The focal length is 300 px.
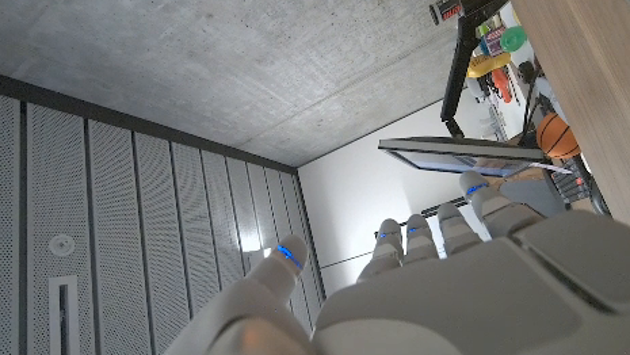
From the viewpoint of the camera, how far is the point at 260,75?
5.186ft

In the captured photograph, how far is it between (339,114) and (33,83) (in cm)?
154.5

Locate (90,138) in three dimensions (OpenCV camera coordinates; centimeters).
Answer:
(-98.2, -15.5, 143.9)

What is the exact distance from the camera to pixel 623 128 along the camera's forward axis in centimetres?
31.5

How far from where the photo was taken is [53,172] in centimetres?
127.6

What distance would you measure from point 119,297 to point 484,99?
237.5 centimetres

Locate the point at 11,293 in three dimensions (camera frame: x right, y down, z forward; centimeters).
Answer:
(-96.2, 34.3, 105.8)

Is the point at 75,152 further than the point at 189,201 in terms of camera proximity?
No

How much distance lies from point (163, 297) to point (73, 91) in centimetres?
91.3

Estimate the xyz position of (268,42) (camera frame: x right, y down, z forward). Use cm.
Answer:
(-19.8, -55.6, 139.2)

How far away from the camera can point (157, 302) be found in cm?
143.5

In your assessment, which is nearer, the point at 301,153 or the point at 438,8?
the point at 438,8

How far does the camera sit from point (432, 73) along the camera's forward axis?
1956 mm

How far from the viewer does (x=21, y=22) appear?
107.0cm

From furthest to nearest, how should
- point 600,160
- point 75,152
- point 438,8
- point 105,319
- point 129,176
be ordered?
point 129,176 > point 75,152 > point 105,319 > point 438,8 > point 600,160

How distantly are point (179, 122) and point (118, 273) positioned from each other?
0.804 metres

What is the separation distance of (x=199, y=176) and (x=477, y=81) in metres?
1.916

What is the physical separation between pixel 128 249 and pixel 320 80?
4.000 feet

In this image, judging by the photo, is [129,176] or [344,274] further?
[344,274]

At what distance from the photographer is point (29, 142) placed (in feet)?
4.083

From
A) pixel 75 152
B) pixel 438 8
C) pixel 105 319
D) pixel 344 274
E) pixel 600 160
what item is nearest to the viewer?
pixel 600 160

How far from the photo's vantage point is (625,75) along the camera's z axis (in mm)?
284

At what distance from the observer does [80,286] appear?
121.6cm
